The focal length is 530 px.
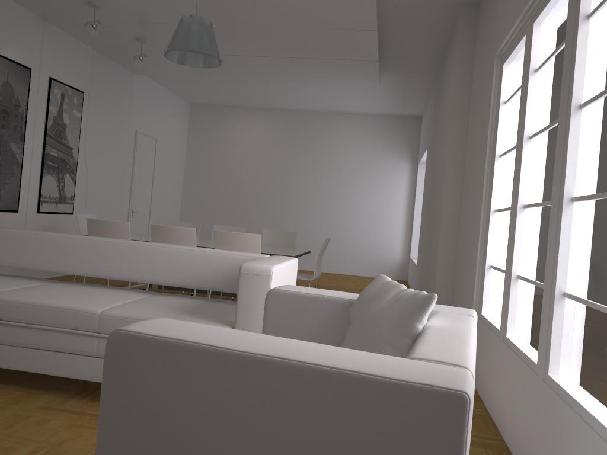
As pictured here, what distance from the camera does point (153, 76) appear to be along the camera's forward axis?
382 inches

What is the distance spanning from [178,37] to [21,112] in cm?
350

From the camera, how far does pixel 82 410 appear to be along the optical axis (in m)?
2.78

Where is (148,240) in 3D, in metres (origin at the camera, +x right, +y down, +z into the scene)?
(-1.70, 0.27, 5.76)

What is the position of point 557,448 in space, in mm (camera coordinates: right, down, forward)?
(1003, 917, 2075)

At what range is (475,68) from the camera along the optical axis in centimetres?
526

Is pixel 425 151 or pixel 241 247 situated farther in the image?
pixel 425 151

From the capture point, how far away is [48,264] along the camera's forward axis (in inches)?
141

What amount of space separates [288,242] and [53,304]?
433 centimetres

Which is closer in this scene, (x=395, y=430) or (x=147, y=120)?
(x=395, y=430)

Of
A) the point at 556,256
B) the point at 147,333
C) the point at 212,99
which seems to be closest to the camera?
the point at 147,333

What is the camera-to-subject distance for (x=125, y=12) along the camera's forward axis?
6.12 m

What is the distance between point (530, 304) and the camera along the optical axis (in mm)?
2785

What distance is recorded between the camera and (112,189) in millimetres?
8609

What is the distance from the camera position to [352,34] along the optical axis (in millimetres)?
6177

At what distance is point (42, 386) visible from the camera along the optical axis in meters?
3.07

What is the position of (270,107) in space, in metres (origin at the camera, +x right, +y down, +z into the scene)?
(-0.73, -2.40, 11.58)

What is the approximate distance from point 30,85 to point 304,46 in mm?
3434

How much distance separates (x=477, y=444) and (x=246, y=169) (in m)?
9.48

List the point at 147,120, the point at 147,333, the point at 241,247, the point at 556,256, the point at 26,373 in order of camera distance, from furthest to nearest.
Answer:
the point at 147,120
the point at 241,247
the point at 26,373
the point at 556,256
the point at 147,333

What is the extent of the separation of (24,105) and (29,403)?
4681 millimetres

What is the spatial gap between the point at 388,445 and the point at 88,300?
2527mm

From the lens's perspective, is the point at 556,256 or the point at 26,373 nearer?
the point at 556,256
